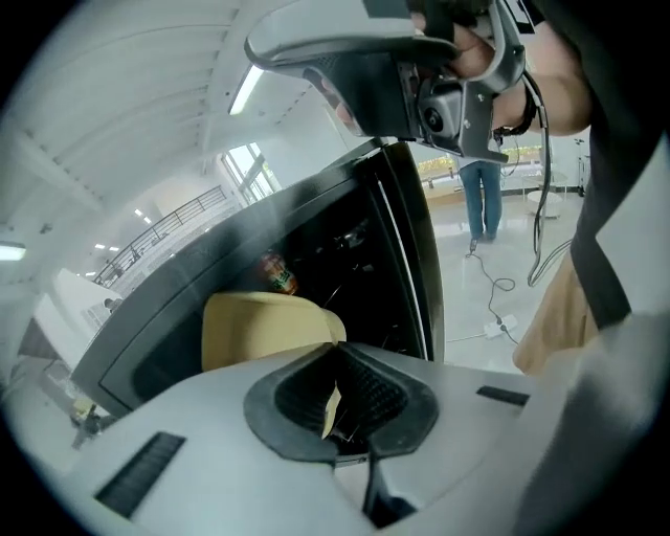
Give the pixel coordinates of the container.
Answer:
(263, 324)

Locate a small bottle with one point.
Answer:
[280, 273]

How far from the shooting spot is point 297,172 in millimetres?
4001

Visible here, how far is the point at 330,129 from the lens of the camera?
2.917m

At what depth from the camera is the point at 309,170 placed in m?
3.849

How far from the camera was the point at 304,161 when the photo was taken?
3719 millimetres

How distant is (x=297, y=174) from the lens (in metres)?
4.050
